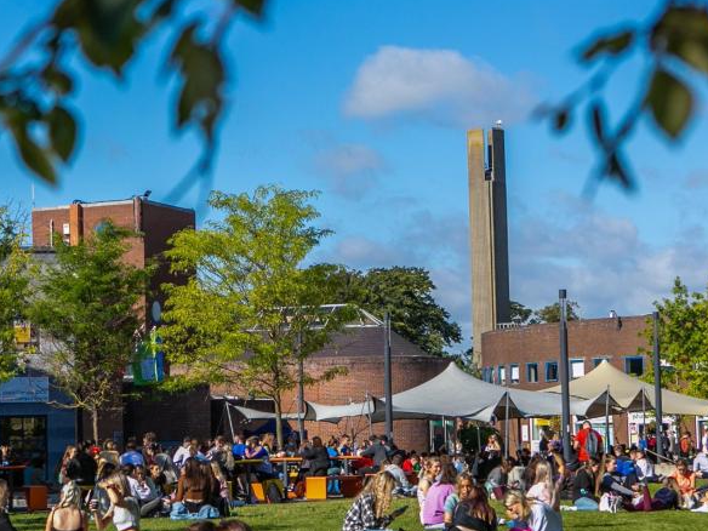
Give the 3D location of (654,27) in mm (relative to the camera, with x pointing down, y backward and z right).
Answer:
(-374, -2506, 469)

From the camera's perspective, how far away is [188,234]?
171ft

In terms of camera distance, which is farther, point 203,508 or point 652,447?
point 652,447

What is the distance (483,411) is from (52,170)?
3994cm

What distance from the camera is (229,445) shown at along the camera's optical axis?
1525 inches

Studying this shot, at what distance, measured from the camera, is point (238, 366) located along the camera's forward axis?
65836 mm

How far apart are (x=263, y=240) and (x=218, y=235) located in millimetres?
1551

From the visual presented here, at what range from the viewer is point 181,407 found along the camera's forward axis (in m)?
70.9

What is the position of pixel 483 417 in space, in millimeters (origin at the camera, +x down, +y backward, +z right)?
(4275, -44205, 3607)

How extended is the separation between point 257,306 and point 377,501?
3021 cm

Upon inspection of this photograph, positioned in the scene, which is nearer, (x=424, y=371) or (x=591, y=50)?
(x=591, y=50)

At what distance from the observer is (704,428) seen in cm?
7964

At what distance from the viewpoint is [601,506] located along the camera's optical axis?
29.7 m

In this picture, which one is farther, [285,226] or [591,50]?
[285,226]

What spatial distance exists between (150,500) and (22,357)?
21.3m

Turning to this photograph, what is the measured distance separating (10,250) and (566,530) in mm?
28840

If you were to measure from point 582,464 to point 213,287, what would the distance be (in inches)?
837

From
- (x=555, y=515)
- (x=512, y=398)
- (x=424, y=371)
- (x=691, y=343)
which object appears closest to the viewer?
(x=555, y=515)

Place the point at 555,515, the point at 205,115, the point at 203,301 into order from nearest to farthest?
the point at 205,115 → the point at 555,515 → the point at 203,301

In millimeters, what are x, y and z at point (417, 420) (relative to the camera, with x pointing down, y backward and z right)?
(7451, -75579, 3046)

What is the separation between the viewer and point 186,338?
176 feet

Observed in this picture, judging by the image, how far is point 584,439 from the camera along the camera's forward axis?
4838cm

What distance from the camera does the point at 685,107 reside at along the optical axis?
2.40m
